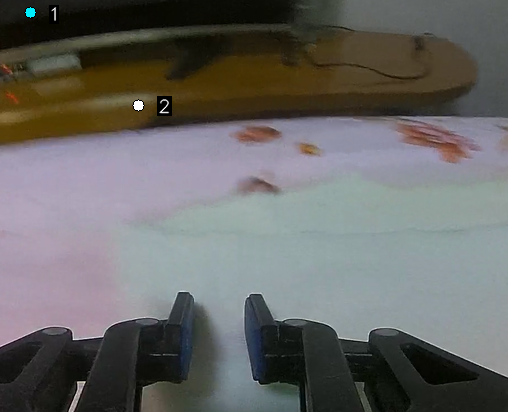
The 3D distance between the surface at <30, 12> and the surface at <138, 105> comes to 0.282 metres.
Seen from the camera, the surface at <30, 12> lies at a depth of 0.575 metres.
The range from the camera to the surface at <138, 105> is 0.562 metres.
